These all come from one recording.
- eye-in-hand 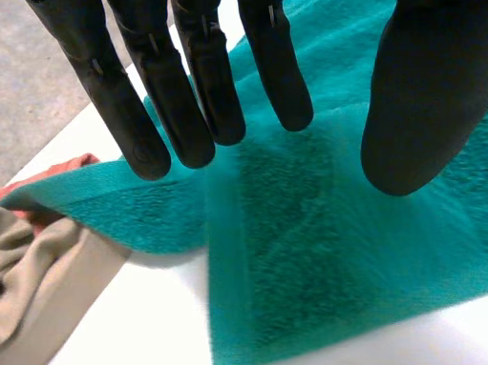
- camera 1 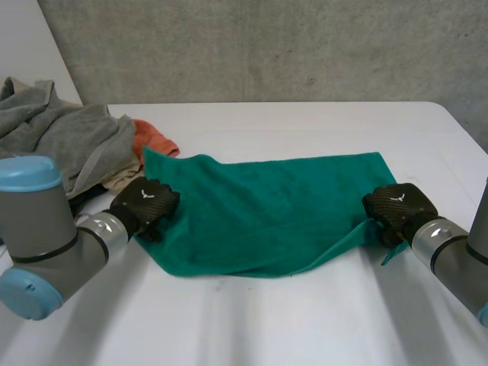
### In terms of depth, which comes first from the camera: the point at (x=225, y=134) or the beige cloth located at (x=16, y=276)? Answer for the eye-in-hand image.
the point at (x=225, y=134)

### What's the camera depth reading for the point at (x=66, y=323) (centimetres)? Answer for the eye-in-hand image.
21.2cm

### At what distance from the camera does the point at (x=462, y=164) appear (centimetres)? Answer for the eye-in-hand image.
14.2cm

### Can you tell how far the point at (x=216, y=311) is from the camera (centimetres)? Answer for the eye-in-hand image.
16.2cm

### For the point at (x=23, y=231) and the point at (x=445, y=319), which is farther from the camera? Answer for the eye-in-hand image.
the point at (x=23, y=231)

